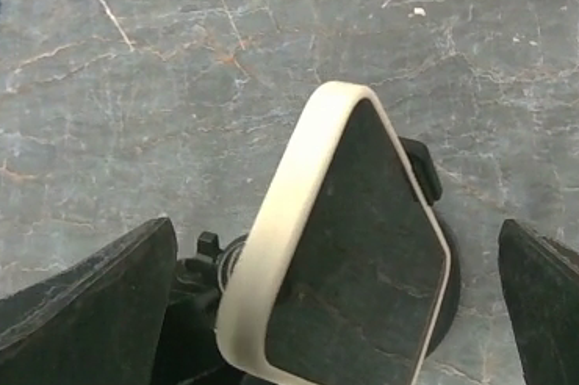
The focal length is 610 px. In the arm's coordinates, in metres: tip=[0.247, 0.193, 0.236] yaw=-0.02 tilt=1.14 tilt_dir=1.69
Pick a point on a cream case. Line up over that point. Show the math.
Cream case: at (346, 255)
Spot straight below the gripper: (347, 237)
Offset right in the picture ≈ -0.001 m
Offset up in the picture ≈ -0.004 m
Picture right, in the arm's axes = (cos(yaw), sin(yaw)) = (cos(-0.02), sin(-0.02)) = (1.000, -0.020)
Picture up, in the arm's axes = (-sin(yaw), cos(yaw)) = (0.020, 1.000)
Move = offset right · picture right + offset up · picture up = -0.001 · (1.000, -0.020) + (-0.004) · (0.020, 1.000) = (-0.001, -0.004) m
New position = tip + move = (0.247, 0.193) + (-0.001, -0.004) = (0.246, 0.189) m
Distance to move = √((-0.001)² + (-0.004)²) = 0.004 m
Lined up before moving (within 0.02 m)? 0.004 < 0.02, so yes
